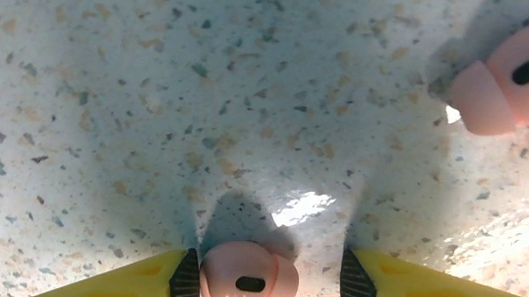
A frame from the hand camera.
> If the camera image is displayed rotated a half-turn, which side, left or right, would the tiny salmon-pink earbud at (x=244, y=277) be on relative to the pink earbud at (x=525, y=86)?
right
> In a depth map coloured red for near and blue for far, would the tiny salmon-pink earbud at (x=244, y=277) be bluer than the pink earbud at (x=525, y=86)?
yes
> To bring the camera into contact with one of the pink earbud at (x=525, y=86) or the tiny salmon-pink earbud at (x=244, y=277), which needs more travel?
the tiny salmon-pink earbud
> Would a gripper nudging the pink earbud at (x=525, y=86) straight to the image's closest side edge push it right or left?
right
> If you rotated this photo by 180 degrees, would the pink earbud at (x=525, y=86) be the lower of the two, compared with the tiny salmon-pink earbud at (x=244, y=277)?
yes
> If you cropped rows off the top of the photo one at a time, which of the pink earbud at (x=525, y=86) or the tiny salmon-pink earbud at (x=244, y=277) would disappear first?
the pink earbud
